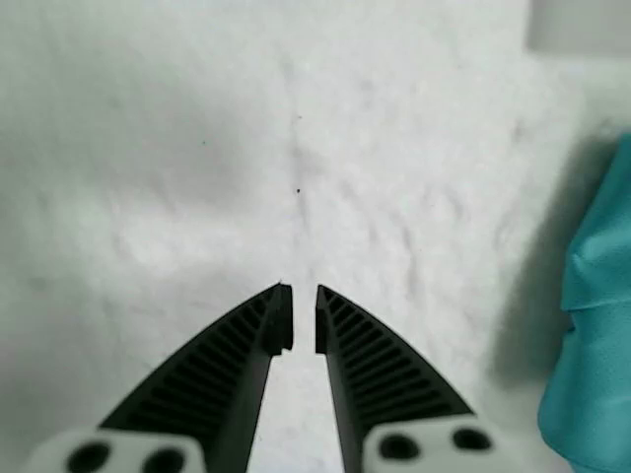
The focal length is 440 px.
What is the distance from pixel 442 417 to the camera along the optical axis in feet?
0.27

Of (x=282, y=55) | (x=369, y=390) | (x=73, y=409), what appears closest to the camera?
(x=369, y=390)

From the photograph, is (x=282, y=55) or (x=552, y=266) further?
(x=552, y=266)

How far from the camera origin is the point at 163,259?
15.6 centimetres

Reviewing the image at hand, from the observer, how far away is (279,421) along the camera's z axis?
0.20m

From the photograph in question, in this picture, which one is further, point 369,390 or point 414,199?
point 414,199

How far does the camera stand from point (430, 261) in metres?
0.16

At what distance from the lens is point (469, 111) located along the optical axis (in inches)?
5.16

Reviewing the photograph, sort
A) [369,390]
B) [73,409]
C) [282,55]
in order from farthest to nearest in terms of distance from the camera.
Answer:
[73,409], [282,55], [369,390]

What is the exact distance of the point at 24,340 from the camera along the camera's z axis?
0.570ft

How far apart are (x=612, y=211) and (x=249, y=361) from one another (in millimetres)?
117

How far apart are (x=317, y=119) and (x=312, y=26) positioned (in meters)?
0.03

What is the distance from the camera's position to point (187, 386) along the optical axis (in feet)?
0.30

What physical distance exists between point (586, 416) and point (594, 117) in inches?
3.96

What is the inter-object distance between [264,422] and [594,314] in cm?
13.8

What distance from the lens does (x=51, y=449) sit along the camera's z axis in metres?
0.07

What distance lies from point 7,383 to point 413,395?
18.0cm

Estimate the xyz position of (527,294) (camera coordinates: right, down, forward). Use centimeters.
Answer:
(7.9, 2.1, 16.5)

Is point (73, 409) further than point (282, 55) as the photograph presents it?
Yes

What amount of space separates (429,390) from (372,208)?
7.0 centimetres

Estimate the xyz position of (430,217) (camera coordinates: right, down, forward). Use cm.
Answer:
(3.8, -0.7, 14.8)

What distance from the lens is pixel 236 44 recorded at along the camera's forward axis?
0.12m

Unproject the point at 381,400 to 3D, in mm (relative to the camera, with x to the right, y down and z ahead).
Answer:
(13, 32, 87)
